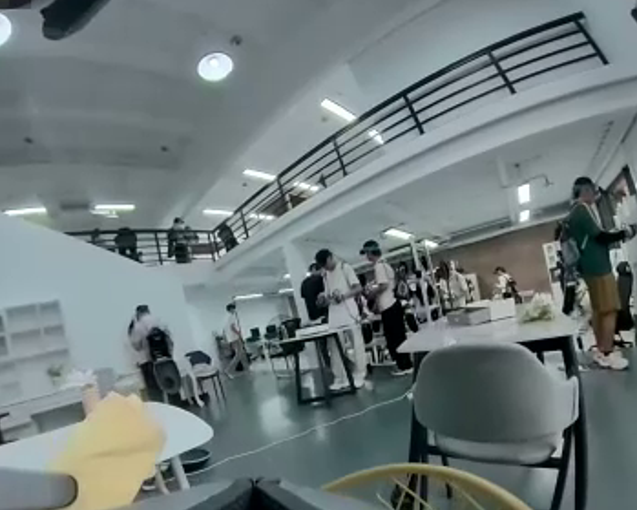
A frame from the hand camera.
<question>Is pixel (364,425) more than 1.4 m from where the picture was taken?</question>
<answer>yes</answer>
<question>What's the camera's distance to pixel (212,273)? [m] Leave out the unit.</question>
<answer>5.59</answer>
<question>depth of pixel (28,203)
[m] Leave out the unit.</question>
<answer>4.53</answer>
